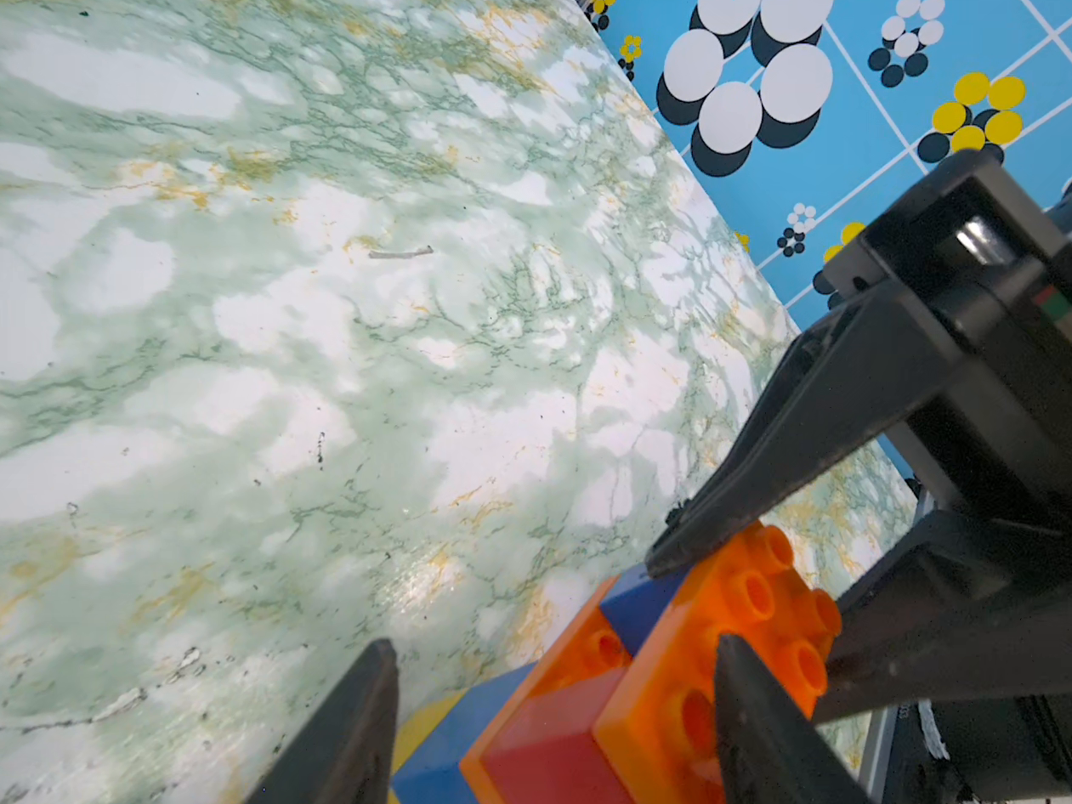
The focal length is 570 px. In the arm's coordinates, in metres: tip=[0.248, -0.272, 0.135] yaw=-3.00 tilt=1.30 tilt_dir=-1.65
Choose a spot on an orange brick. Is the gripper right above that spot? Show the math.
Orange brick: pixel (672, 704)
Going straight down, the gripper lands at: (290, 772)
Gap right in the image ~ 0.024 m
Gap up in the image ~ -0.003 m
Image right, in the arm's axes = (cos(yaw), sin(yaw)) = (cos(-3.00), sin(-3.00)) = (-0.990, -0.141)
Image up, in the arm's axes = (-sin(yaw), cos(yaw)) = (0.141, -0.990)
Move = gap right * image right + gap up * image up = 0.024 * (-0.990, -0.141) + (-0.003) * (0.141, -0.990) = (-0.024, 0.000) m
New position = tip + move = (0.248, -0.272) + (-0.024, 0.000) = (0.224, -0.272) m
Length of the move = sqrt((-0.024)**2 + 0.000**2) = 0.024 m
Lined up (within 0.02 m)? 0.024 >= 0.02, so no
